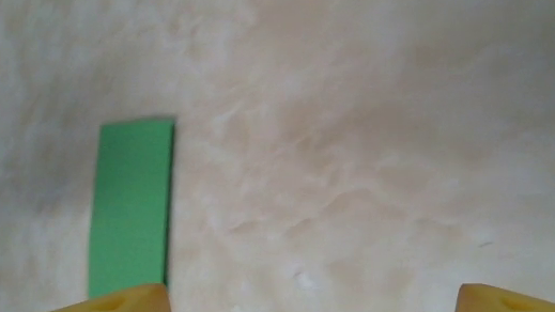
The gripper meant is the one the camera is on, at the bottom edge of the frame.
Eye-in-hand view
> From fingertips to the paper near (132, 201), what's the distance? Measure in inches. Digits only.
9.4
